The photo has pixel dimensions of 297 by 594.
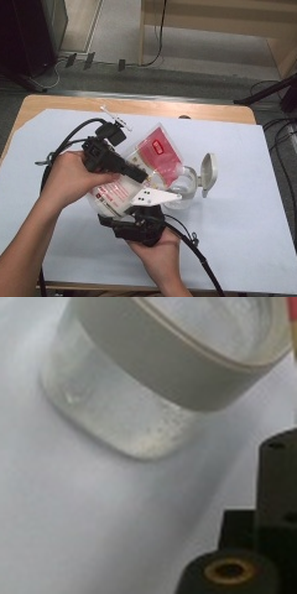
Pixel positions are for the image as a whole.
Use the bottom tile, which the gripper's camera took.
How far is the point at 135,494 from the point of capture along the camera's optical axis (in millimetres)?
277

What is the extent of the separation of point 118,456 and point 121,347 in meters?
0.084

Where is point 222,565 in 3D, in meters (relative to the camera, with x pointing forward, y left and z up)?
(0.078, -0.010, -0.016)

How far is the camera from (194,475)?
291 millimetres

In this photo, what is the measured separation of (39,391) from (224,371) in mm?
111

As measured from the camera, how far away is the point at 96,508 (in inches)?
10.63

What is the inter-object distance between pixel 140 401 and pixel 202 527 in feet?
0.268

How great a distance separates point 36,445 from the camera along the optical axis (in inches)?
10.66

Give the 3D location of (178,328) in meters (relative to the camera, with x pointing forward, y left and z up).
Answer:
(0.188, -0.010, 0.036)

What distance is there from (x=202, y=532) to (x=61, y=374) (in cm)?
9.5

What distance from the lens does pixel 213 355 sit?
190 mm

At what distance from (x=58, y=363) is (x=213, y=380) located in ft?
0.281

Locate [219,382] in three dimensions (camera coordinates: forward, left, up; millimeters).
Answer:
(202, -24, 21)

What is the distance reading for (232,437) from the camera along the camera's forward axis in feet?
0.998

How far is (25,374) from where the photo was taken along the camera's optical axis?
28.0 cm

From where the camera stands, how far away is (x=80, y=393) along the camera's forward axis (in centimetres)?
26.1

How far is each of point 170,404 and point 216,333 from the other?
6.2cm

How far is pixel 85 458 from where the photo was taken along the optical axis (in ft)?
0.904
